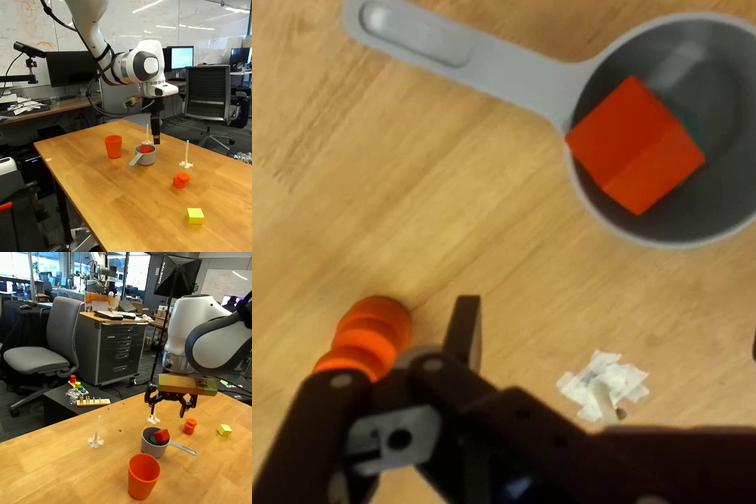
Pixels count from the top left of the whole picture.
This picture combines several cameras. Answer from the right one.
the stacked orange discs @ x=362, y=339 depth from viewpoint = 26.3 cm
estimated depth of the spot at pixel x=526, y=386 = 30.6 cm
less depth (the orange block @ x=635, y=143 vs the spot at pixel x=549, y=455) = the spot at pixel x=549, y=455
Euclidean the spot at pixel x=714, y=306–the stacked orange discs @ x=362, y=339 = 18.7 cm
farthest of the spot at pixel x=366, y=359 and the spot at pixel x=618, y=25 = the spot at pixel x=366, y=359
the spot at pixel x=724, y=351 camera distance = 28.6 cm
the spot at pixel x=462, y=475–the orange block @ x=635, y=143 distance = 11.8 cm
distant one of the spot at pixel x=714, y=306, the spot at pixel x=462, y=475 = the spot at pixel x=714, y=306
